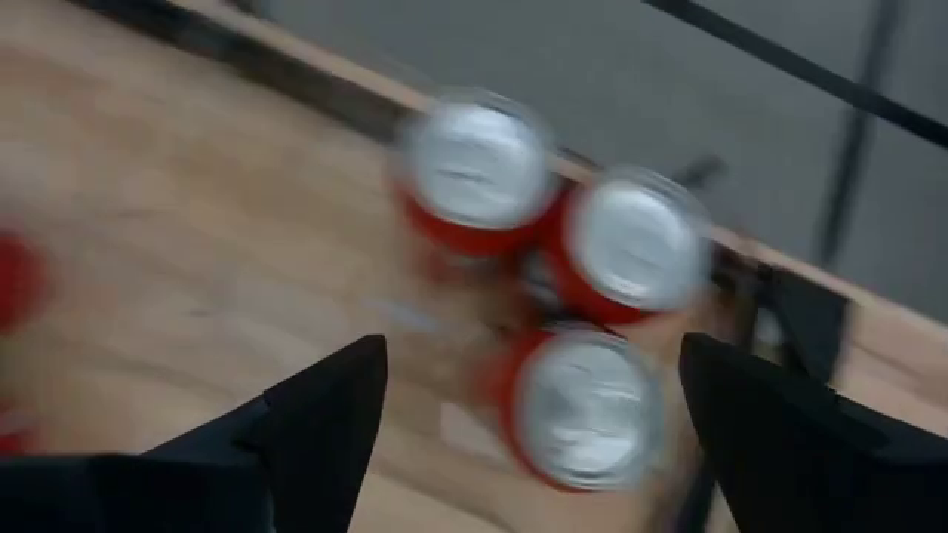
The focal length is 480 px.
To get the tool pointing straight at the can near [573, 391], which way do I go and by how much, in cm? Right by 2.3 cm / down by 4.7 cm
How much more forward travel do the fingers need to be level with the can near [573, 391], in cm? 5.1 cm
